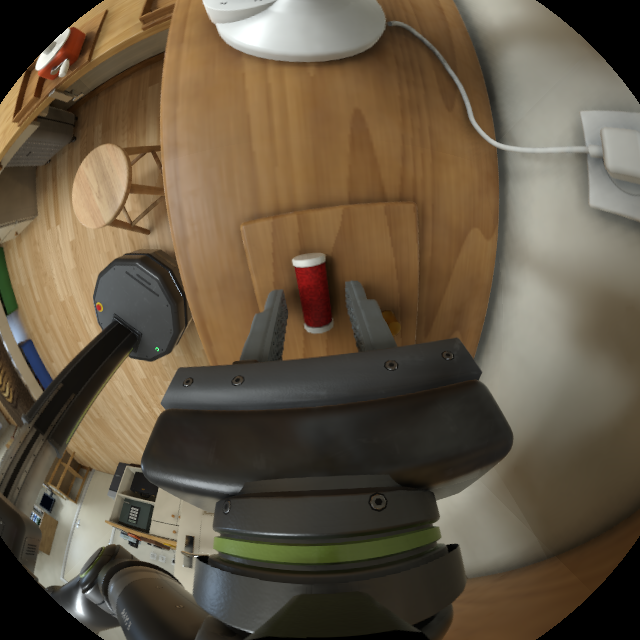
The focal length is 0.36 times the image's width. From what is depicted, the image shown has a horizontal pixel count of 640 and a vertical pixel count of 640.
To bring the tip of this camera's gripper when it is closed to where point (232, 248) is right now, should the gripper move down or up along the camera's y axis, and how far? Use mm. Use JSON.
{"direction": "up", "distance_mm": 40}

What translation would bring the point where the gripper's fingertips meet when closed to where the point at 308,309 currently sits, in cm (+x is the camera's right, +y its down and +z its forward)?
(-0.5, 0.8, 0.2)

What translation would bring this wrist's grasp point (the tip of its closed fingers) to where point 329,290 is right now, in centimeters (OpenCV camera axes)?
(1.0, -0.7, 1.9)

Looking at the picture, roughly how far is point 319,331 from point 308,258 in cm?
5.4

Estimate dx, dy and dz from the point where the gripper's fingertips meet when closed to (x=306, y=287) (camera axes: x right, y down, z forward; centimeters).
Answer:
(-0.6, -0.6, -0.6)

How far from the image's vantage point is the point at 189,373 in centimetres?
7.7

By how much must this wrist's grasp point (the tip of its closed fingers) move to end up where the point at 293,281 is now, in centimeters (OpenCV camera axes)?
(-1.7, -1.3, 1.1)

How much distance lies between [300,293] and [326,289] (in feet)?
0.061

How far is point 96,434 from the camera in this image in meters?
1.448

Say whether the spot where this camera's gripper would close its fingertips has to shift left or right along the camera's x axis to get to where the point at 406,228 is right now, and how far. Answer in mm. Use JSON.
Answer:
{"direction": "right", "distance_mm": 72}

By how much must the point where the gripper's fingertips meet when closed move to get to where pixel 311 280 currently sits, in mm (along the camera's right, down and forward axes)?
(-3, -11, -9)

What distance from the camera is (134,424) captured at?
4.660 ft

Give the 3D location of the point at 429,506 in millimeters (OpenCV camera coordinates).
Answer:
(25, 42, 36)

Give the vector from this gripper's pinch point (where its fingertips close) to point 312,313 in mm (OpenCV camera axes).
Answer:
(-2, 11, 3)

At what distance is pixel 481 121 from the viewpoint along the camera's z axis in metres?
0.133

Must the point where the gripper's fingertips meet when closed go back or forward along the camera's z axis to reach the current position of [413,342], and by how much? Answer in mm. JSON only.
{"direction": "forward", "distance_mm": 56}

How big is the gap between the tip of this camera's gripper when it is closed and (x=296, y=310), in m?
0.029

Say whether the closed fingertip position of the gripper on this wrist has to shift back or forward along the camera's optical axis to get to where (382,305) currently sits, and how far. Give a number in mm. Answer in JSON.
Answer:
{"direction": "forward", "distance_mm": 32}

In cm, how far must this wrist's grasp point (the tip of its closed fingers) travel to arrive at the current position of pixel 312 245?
3.9
